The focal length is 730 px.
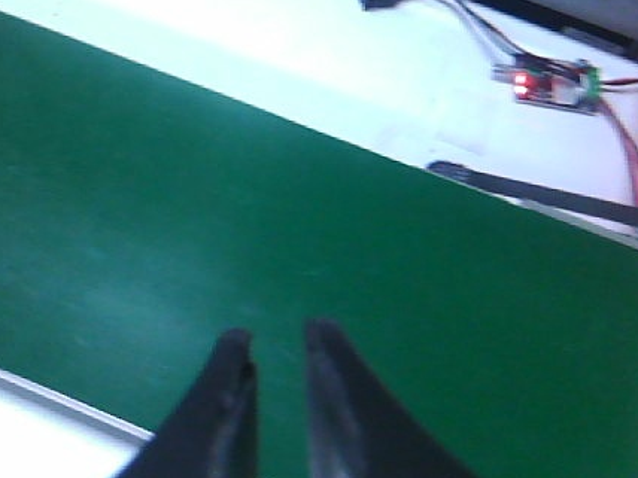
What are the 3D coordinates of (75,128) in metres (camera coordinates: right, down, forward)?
(-0.106, -0.048, 0.312)

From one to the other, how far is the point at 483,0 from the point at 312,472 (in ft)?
1.052

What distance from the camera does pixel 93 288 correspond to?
0.288 m

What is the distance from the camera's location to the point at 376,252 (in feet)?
1.025

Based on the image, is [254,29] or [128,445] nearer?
[128,445]

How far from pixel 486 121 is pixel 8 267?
0.275m

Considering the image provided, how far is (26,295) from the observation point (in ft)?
0.928

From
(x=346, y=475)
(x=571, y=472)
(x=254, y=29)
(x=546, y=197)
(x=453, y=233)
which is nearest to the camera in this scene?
(x=346, y=475)

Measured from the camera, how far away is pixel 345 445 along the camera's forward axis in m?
0.085

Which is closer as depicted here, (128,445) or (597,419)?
(597,419)

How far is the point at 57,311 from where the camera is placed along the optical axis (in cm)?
28.3

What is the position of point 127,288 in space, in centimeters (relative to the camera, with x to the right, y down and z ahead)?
(-7.6, 2.0, 29.0)

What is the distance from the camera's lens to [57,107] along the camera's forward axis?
0.315m

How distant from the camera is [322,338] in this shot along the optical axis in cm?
10.8

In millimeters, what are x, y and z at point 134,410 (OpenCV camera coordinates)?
(-68, 63, 275)

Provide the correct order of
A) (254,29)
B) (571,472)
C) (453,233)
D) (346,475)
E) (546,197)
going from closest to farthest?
(346,475) < (571,472) < (453,233) < (546,197) < (254,29)

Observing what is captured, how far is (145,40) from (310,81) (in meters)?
0.100

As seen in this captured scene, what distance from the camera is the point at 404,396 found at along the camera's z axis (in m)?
0.293

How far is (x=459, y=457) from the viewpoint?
28.8 centimetres

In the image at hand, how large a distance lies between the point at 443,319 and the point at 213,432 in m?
0.233

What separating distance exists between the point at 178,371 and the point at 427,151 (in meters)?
0.203

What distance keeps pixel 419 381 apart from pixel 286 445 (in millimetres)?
58

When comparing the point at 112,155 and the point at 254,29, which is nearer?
the point at 112,155
